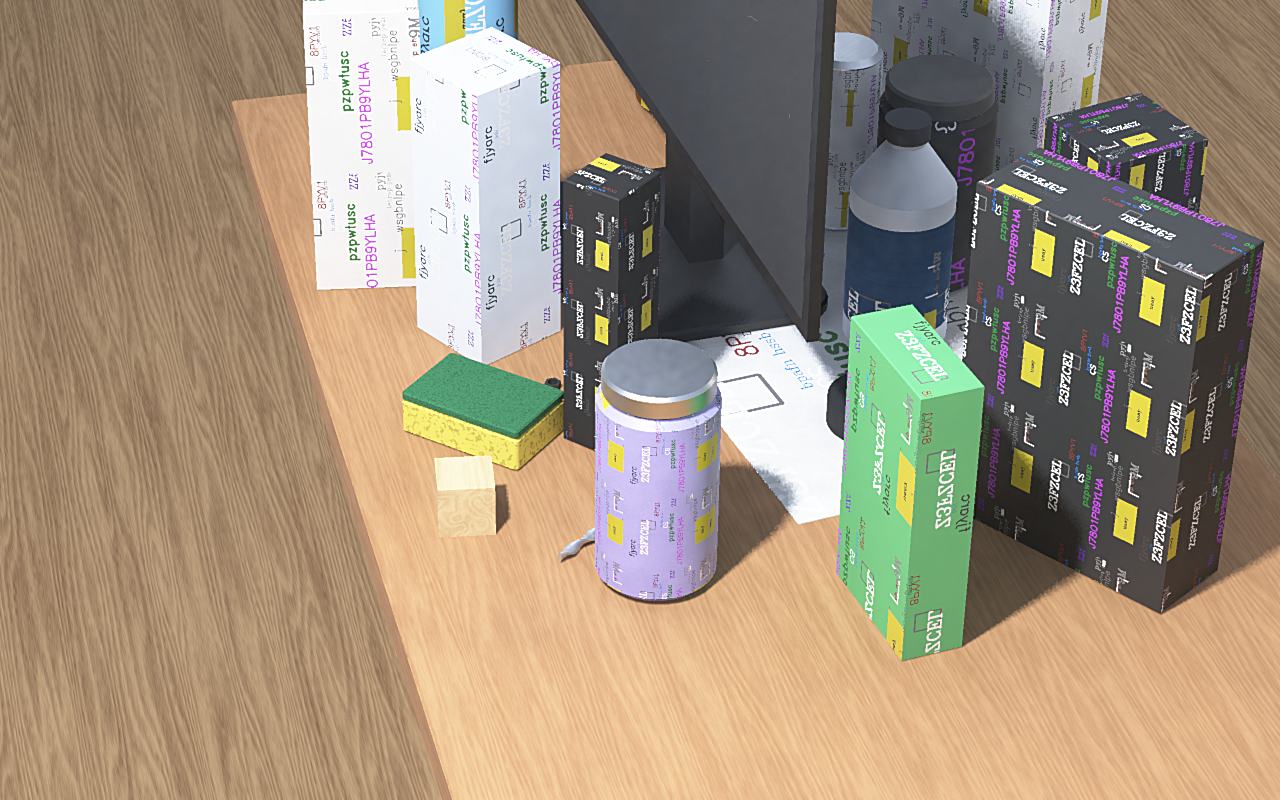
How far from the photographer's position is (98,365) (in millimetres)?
3263

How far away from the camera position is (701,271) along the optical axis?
2126mm

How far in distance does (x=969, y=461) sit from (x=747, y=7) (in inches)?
13.50

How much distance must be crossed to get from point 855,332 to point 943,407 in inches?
3.37

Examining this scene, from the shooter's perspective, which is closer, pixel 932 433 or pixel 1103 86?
pixel 932 433

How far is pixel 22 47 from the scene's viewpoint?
3.88 m

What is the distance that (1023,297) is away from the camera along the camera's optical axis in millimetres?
1797

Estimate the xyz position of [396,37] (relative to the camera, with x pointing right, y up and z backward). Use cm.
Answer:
(-15.9, 23.6, -201.9)

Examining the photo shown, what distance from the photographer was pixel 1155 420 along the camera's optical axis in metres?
1.76

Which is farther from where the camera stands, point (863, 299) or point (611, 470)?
point (863, 299)

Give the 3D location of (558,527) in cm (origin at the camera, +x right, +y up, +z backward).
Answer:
(-5.0, -7.8, -189.0)

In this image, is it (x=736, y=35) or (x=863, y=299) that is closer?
(x=736, y=35)

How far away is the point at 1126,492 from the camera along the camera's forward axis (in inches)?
70.94

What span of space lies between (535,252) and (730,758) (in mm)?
449

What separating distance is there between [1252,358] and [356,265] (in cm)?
146.3

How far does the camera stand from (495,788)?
5.529 ft

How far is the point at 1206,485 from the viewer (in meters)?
1.80

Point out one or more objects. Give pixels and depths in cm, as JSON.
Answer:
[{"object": "sponge", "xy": [483, 410], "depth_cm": 194.2}]
